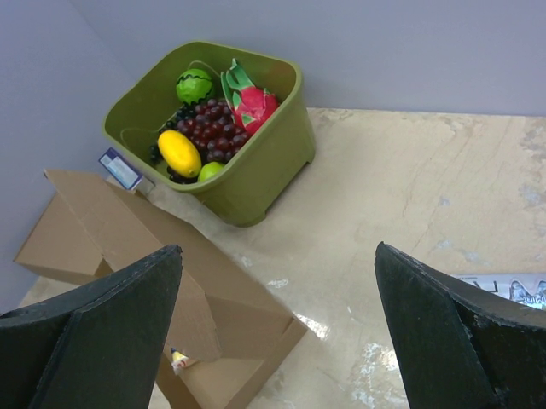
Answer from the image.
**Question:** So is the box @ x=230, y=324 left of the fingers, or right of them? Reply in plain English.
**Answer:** Relative to my fingers, the box @ x=230, y=324 is on my left.

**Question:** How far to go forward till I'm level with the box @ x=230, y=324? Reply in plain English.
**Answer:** Along the gripper's pointing direction, the box @ x=230, y=324 lies ahead of the fingertips by 4.3 cm.

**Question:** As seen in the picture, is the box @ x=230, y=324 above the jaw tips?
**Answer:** No.

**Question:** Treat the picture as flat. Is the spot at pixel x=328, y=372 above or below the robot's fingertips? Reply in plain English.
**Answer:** The spot at pixel x=328, y=372 appears below the robot's fingertips in the picture.

